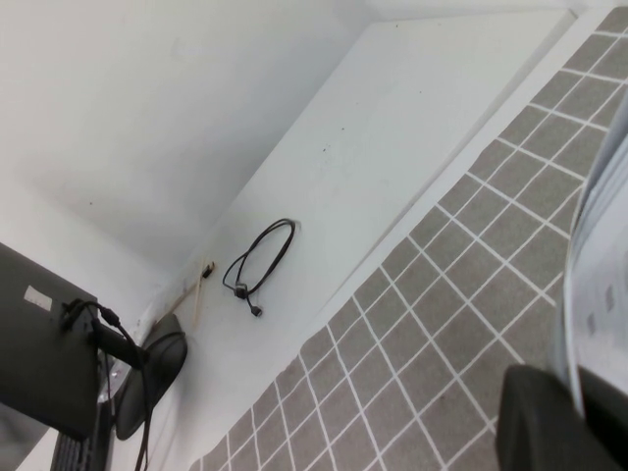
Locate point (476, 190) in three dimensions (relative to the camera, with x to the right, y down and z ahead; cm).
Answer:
(14.3, -5.1, 51.9)

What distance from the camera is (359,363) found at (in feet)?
1.654

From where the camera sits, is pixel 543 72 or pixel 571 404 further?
pixel 543 72

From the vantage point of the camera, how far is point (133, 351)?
92.3 centimetres

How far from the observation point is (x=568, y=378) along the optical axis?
0.107 metres

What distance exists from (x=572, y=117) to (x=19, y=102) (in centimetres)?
116.5

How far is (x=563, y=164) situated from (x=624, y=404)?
1.272 feet

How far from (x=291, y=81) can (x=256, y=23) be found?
0.144 m

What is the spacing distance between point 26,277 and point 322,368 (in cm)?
58.0

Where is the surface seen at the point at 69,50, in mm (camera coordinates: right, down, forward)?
(-497, -407, 1229)

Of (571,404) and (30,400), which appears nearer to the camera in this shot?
(571,404)

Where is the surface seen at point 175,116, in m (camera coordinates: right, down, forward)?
(-0.304, -0.295, 1.329)

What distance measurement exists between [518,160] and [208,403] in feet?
1.449

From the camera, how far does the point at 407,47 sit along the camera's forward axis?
0.878 m

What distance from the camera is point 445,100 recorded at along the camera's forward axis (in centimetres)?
67.6

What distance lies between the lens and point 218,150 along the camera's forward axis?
138.6 cm

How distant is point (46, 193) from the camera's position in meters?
1.391

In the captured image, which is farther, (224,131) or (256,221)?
(224,131)

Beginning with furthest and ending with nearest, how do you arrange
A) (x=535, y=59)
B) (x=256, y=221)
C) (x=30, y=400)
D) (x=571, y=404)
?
(x=256, y=221)
(x=30, y=400)
(x=535, y=59)
(x=571, y=404)

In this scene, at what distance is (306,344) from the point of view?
59.6 centimetres

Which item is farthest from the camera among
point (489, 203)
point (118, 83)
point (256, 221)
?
point (118, 83)

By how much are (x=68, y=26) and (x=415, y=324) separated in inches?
41.63

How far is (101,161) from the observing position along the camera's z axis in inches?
53.74
